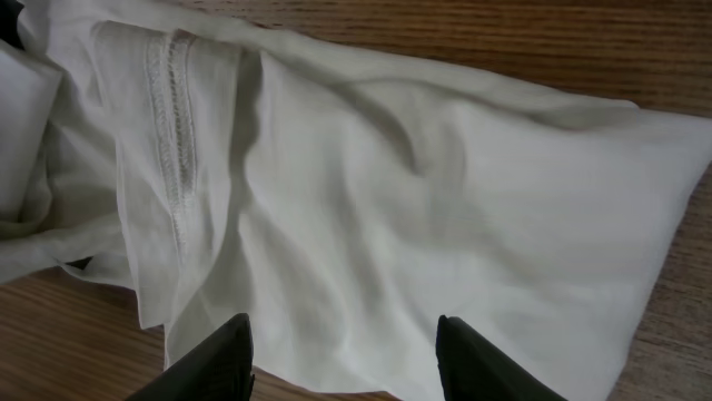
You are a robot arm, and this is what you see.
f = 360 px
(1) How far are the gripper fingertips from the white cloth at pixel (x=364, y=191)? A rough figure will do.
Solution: 3 inches
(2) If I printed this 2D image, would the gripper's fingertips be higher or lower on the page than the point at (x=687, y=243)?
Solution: lower
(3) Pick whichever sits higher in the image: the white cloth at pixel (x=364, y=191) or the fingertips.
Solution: the white cloth at pixel (x=364, y=191)
